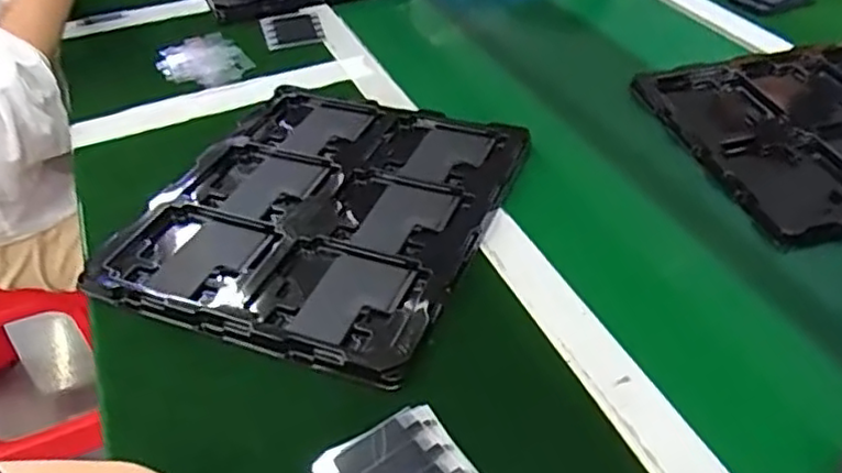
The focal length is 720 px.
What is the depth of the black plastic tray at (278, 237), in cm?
62.9
